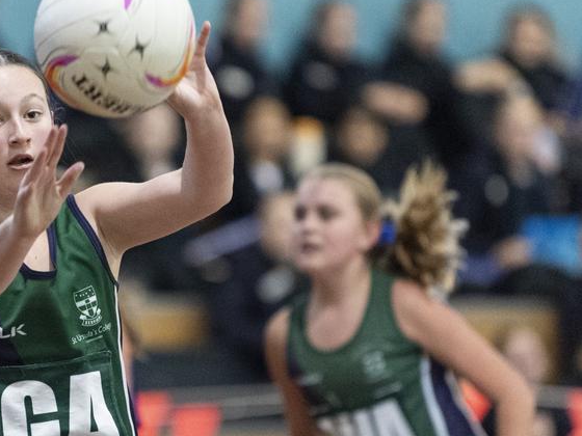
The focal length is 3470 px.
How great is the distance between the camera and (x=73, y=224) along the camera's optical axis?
7033mm

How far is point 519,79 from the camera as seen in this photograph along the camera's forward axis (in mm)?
22608

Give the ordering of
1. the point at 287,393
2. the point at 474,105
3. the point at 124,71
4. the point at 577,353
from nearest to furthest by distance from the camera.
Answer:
the point at 124,71 < the point at 287,393 < the point at 577,353 < the point at 474,105

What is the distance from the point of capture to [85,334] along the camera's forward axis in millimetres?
6869

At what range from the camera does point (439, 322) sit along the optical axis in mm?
9804

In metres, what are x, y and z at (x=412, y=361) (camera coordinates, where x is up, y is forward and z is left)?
(-0.41, 9.82, -0.34)

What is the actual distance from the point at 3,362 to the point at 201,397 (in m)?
10.2

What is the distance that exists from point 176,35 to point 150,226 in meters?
0.59

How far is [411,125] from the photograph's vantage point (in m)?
21.0

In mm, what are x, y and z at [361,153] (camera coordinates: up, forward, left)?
(366, 19526, -395)

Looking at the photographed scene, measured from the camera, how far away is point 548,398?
16.6m

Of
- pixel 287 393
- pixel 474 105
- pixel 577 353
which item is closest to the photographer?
pixel 287 393

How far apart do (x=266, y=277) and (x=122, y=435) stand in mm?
10793

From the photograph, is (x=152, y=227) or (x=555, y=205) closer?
(x=152, y=227)

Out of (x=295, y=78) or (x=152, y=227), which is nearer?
(x=152, y=227)

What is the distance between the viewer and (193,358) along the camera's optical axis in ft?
57.1

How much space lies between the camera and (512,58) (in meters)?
22.8

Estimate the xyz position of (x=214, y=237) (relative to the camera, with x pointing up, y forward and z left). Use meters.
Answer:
(-0.11, 18.95, 0.42)

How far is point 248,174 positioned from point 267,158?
0.16 m

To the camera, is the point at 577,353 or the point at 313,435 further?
the point at 577,353

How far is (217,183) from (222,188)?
56mm

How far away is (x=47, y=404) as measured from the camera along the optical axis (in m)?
6.80

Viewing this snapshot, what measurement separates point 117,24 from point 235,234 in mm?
12372
